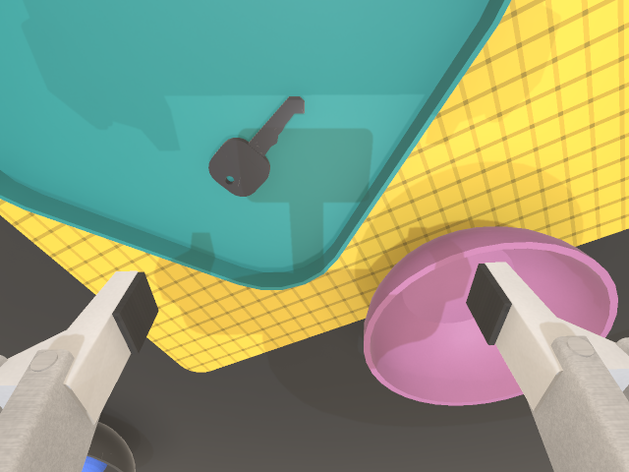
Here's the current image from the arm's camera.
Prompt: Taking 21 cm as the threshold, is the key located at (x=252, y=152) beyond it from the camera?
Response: No

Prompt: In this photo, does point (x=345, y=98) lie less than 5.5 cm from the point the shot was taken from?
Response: No

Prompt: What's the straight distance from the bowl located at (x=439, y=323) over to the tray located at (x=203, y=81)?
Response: approx 17.6 cm

